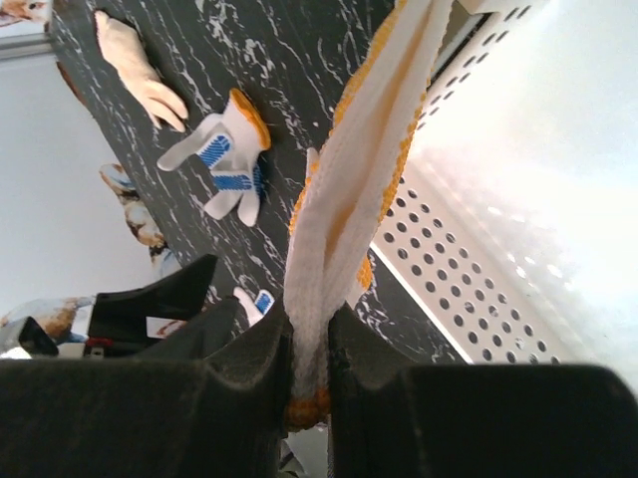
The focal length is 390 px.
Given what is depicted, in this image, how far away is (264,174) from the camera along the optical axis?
0.465 m

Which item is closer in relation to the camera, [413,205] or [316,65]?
[413,205]

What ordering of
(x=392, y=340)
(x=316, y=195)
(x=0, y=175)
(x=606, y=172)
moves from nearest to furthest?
(x=316, y=195) < (x=606, y=172) < (x=392, y=340) < (x=0, y=175)

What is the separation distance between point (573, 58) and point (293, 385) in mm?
225

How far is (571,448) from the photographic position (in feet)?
0.096

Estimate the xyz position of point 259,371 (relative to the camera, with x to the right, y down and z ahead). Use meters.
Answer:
(-0.011, 0.023, 0.069)

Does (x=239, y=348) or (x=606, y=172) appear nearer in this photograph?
(x=239, y=348)

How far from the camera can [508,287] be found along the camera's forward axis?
0.918ft

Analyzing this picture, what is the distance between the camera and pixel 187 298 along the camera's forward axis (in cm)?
39.7

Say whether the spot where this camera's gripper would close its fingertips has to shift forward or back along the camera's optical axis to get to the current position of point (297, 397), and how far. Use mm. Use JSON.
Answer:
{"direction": "back", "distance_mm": 49}

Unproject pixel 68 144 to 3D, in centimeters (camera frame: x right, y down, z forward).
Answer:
(-51.7, -20.3, 79.6)

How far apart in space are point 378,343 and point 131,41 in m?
0.575

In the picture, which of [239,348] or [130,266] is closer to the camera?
[239,348]

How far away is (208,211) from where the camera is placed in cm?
56.8

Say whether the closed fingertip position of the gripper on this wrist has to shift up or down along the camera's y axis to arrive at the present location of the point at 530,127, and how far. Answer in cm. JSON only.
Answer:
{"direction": "up", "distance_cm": 9.0}

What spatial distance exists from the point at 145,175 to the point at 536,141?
678 mm

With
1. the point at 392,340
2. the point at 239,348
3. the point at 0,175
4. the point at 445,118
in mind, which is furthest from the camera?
the point at 0,175

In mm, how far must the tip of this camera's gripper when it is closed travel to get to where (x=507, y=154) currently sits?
184

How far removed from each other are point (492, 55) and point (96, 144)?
0.837m

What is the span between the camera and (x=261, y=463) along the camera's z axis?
67 mm

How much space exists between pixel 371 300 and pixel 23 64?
0.839m

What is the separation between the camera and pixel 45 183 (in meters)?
0.762

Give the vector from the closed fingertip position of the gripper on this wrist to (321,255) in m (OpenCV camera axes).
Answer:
(0.003, -0.016, -0.038)

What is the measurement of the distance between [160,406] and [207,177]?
0.567 metres

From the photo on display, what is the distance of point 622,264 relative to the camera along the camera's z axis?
0.240 metres

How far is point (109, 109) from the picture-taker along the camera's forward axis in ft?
2.296

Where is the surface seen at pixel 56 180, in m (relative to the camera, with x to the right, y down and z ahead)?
(-0.527, -0.125, 0.774)
